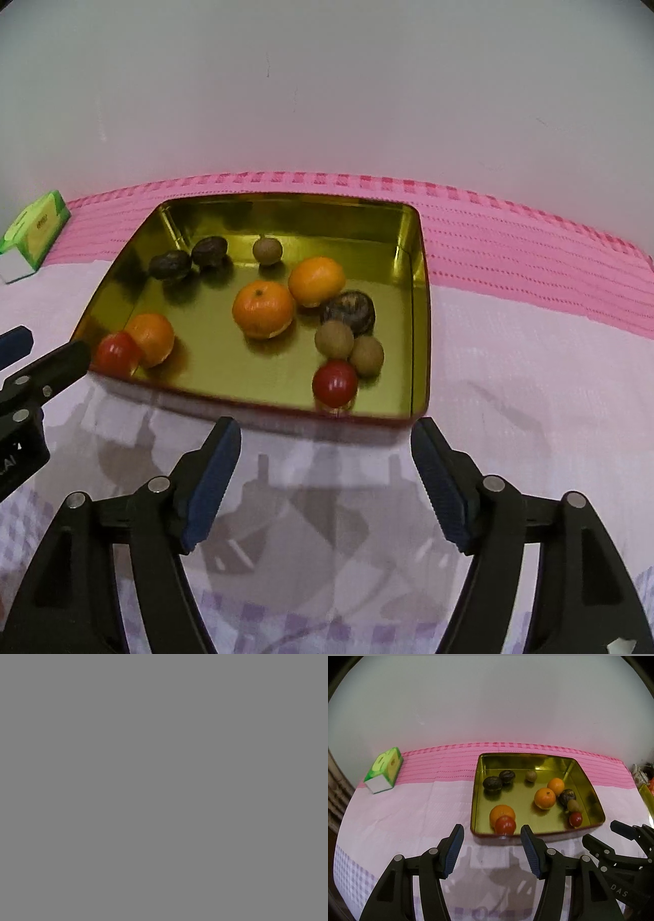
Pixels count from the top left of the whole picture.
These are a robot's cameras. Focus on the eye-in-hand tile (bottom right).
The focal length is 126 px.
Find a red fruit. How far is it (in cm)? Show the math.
Pixel: (505, 825)
Edges: (494, 824), (515, 827)
Apparent size = sqrt((515 - 494)**2 + (827 - 824)**2) = 21 px
Real size ~ 2.8 cm
Distance from the camera = focal length * real size / apparent size = 126 * 2.8 / 21 = 16.8 cm
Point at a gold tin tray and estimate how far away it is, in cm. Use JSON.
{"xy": [590, 788], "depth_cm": 19.7}
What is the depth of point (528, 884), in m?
0.147
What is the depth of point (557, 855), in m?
0.068
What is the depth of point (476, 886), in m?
0.147
